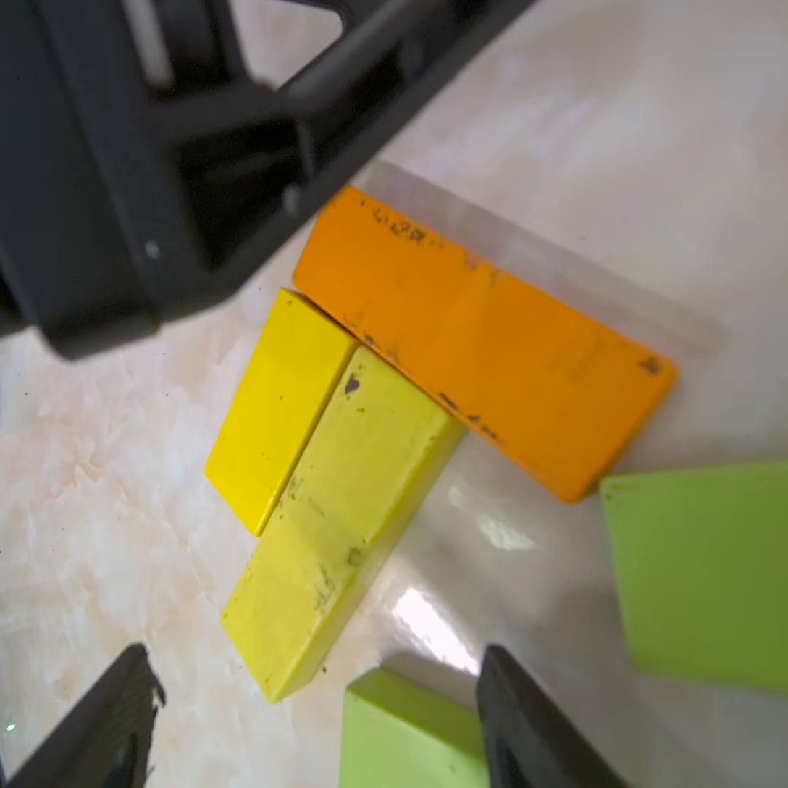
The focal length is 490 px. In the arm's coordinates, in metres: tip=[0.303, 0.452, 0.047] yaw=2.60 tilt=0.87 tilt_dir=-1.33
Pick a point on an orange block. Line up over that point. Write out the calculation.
Orange block: pixel (548, 383)
Spot straight below the gripper: (413, 640)
Offset right in the picture ~ 0.038 m
Offset up in the picture ~ 0.055 m
Picture right, in the arm's axes = (cos(yaw), sin(yaw)) = (cos(2.60), sin(2.60)) = (-0.857, 0.516)
Picture up, in the arm's axes = (-sin(yaw), cos(yaw)) = (-0.516, -0.857)
Move = offset right * picture right + offset up * picture up = 0.038 * (-0.857, 0.516) + 0.055 * (-0.516, -0.857) = (-0.061, -0.028) m
Target = tip + move = (0.303, 0.452) + (-0.061, -0.028) = (0.242, 0.424) m
Length of the move = sqrt((-0.061)**2 + (-0.028)**2) = 0.067 m
Already lined up (within 0.02 m)? 0.067 >= 0.02, so no
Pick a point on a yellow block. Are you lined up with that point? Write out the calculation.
Yellow block: pixel (384, 441)
Spot straight below the gripper: (413, 640)
Offset right in the picture ~ 0.003 m
Offset up in the picture ~ 0.046 m
Picture right, in the arm's axes = (cos(yaw), sin(yaw)) = (cos(2.60), sin(2.60)) = (-0.857, 0.516)
Picture up, in the arm's axes = (-sin(yaw), cos(yaw)) = (-0.516, -0.857)
Move = offset right * picture right + offset up * picture up = 0.003 * (-0.857, 0.516) + 0.046 * (-0.516, -0.857) = (-0.026, -0.038) m
Target = tip + move = (0.303, 0.452) + (-0.026, -0.038) = (0.277, 0.414) m
Length of the move = sqrt((-0.026)**2 + (-0.038)**2) = 0.046 m
Lined up (within 0.02 m)? 0.046 >= 0.02, so no
